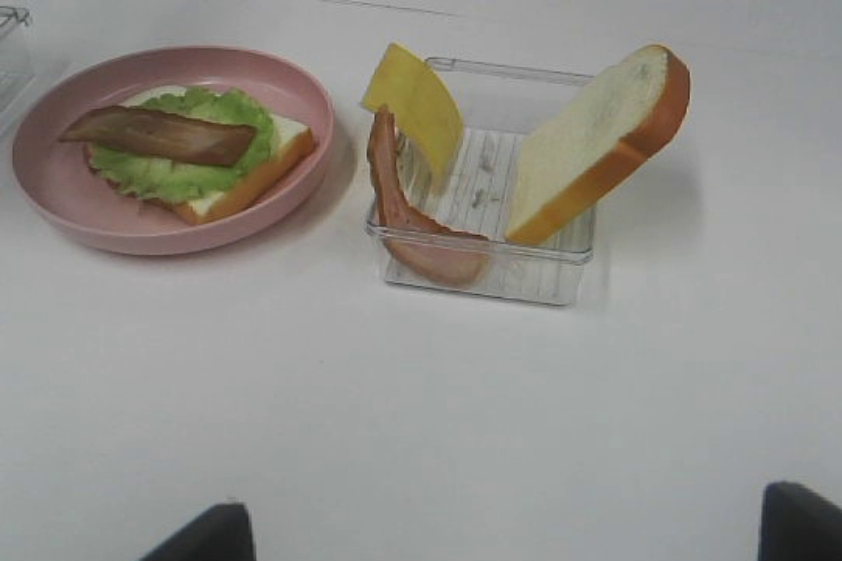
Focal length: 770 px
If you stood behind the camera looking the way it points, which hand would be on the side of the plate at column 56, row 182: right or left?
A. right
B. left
B.
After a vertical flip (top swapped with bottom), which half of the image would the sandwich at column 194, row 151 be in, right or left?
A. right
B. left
B.
